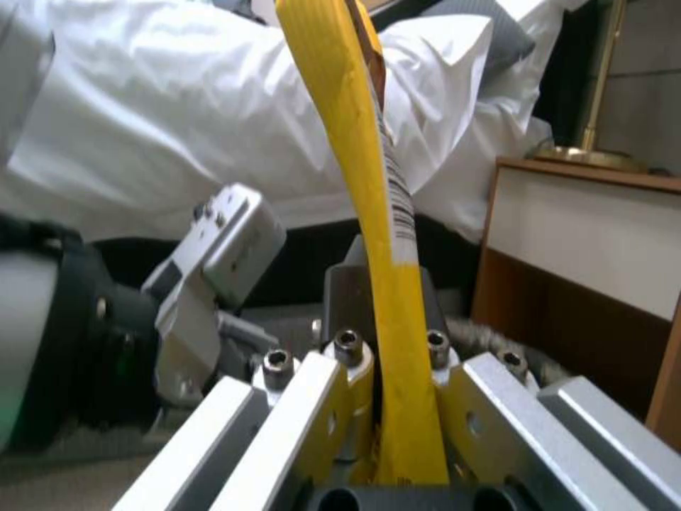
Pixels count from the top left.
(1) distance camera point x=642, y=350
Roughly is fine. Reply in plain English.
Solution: 795 mm or so.
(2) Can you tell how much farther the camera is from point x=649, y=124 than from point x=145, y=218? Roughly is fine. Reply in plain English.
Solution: 344 mm more distance.
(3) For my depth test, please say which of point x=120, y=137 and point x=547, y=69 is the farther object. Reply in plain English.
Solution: Point x=547, y=69 lies farther out.
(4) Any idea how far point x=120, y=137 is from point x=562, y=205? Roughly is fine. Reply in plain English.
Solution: Approximately 722 mm.
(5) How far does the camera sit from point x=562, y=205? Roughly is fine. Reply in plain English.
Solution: Approximately 648 mm.
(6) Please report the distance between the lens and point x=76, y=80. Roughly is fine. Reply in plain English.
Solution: It's about 387 mm away.
